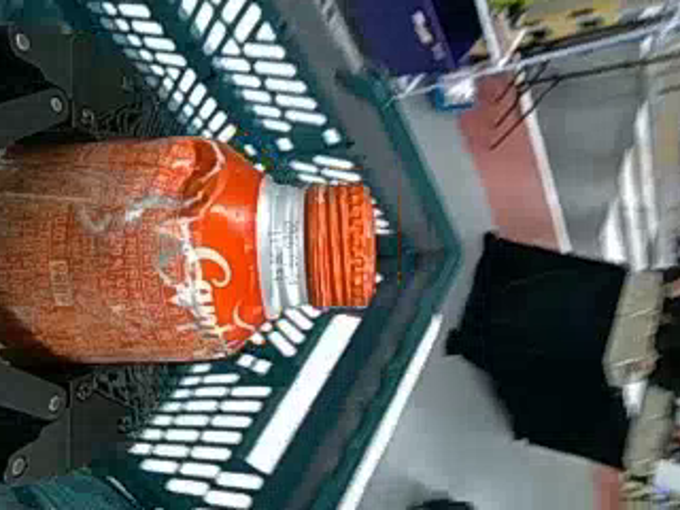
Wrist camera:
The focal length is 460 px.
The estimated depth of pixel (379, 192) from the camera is 0.37 m.
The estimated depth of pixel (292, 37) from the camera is 0.29 m.
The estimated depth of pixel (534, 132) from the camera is 3.28 m.
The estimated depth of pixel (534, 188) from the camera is 3.36 m.
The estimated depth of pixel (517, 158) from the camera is 3.14 m.
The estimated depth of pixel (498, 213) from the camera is 2.94 m.
